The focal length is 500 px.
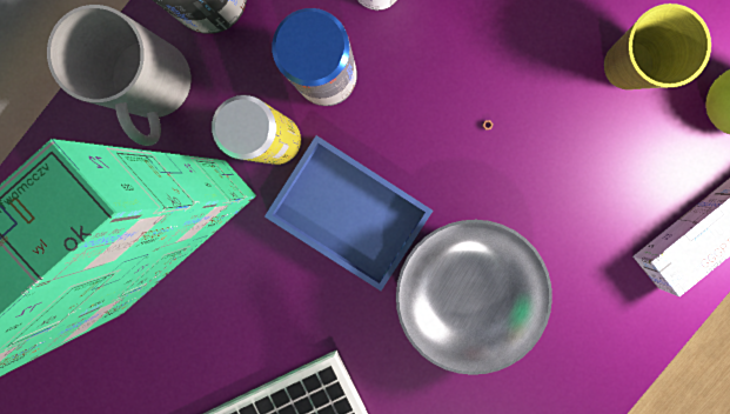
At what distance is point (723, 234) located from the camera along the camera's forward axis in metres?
0.498

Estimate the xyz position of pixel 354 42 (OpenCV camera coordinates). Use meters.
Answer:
(-0.011, -0.178, 0.541)

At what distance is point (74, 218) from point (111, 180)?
3.1cm

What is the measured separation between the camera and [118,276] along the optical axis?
0.398 metres

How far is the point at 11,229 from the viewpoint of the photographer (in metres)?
0.271

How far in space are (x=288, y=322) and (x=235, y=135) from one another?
0.237m

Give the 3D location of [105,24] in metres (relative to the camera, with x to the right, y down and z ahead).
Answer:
(-0.245, -0.174, 0.483)

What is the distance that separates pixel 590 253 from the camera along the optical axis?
0.544 metres

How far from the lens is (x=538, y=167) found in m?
0.541

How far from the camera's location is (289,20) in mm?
422

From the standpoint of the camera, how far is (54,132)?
560mm

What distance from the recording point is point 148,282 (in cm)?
52.2

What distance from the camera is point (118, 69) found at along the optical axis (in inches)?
21.62

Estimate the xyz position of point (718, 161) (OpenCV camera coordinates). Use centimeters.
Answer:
(38.9, -5.0, 53.2)
